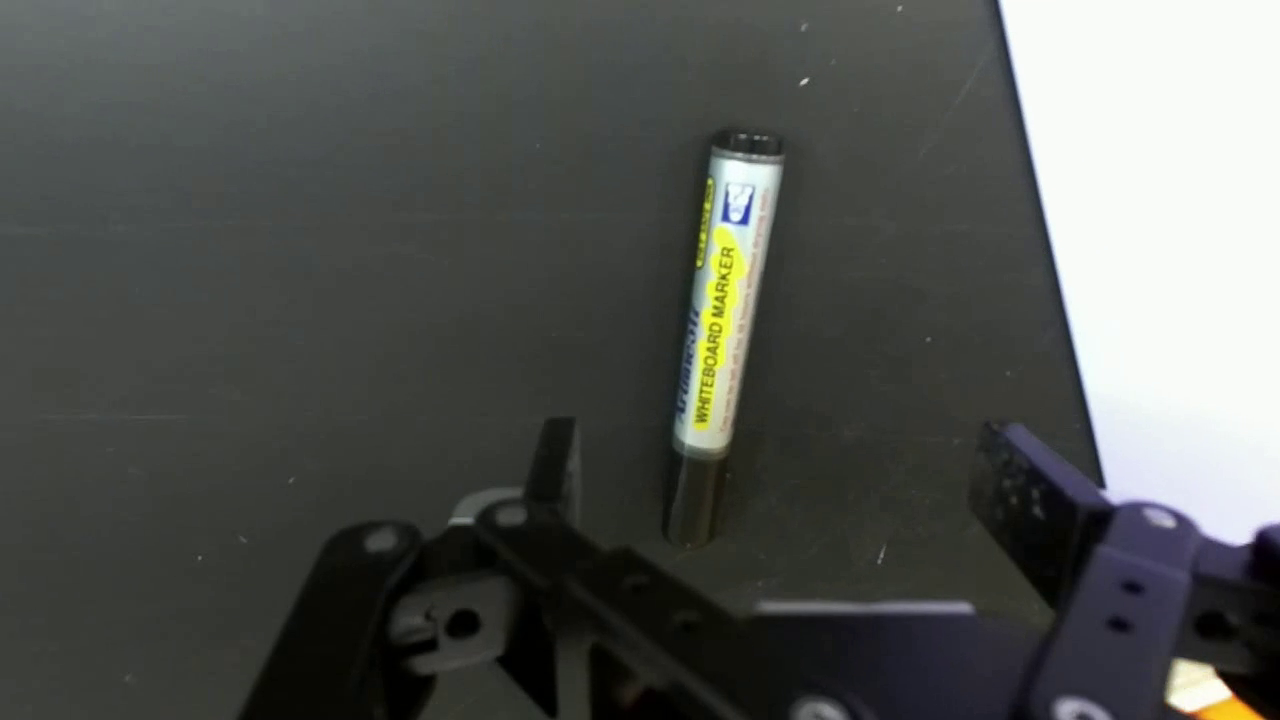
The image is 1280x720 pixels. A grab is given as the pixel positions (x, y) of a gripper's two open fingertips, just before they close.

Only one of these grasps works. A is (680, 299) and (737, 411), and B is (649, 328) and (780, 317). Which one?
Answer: B

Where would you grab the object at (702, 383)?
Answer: [[642, 352], [777, 362]]

